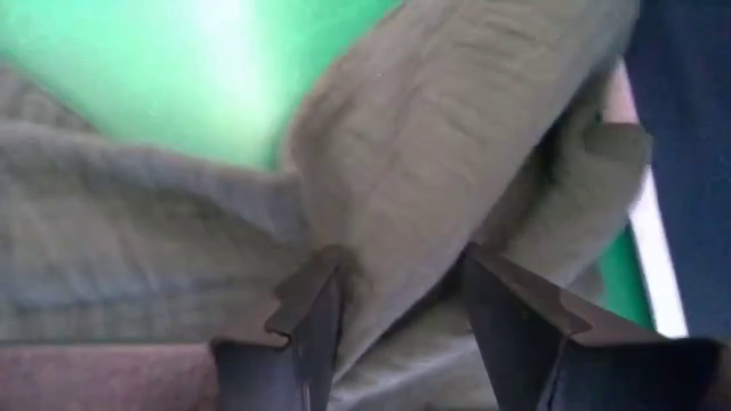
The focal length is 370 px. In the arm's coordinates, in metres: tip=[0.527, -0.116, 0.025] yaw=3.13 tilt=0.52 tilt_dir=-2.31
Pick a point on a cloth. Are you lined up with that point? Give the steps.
Cloth: pixel (450, 148)
Going straight down, the gripper lands at: (400, 268)
Error right in the image ≈ 0.015 m
Error up in the image ≈ 0.035 m
Image right, in the arm's axes = (cos(yaw), sin(yaw)) = (cos(3.13), sin(3.13)) = (-1.000, 0.012)
Image up, in the arm's axes = (-sin(yaw), cos(yaw)) = (-0.012, -1.000)
Move = error right × image right + error up × image up = 0.015 × (-1.000, 0.012) + 0.035 × (-0.012, -1.000) = (-0.015, -0.035) m
Goal = tip + move = (0.527, -0.116) + (-0.015, -0.035) = (0.512, -0.151) m
Distance to move = √((-0.015)² + (-0.035)²) = 0.038 m
Lined up (within 0.02 m)? 0.038 ≥ 0.02, so no
